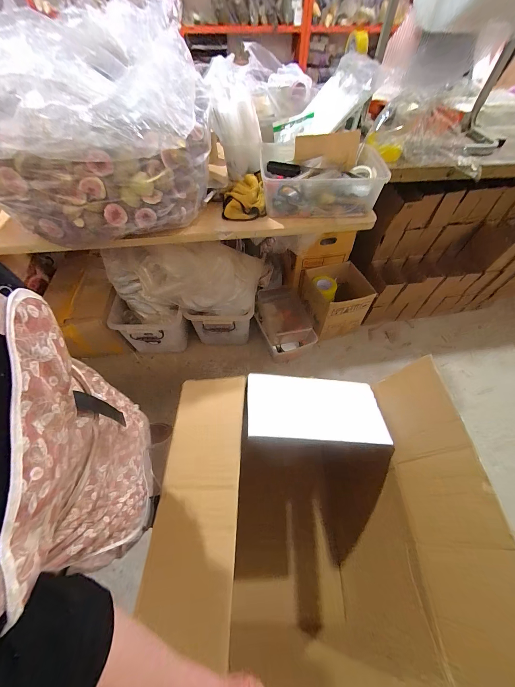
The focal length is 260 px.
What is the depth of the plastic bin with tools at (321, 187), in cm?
78.8
